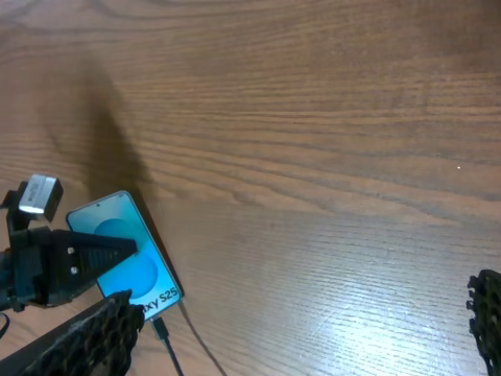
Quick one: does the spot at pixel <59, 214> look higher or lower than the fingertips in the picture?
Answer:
higher
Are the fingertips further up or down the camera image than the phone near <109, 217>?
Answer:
down
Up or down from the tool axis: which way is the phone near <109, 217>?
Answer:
down
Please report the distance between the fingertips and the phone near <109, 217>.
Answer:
about 348 millimeters
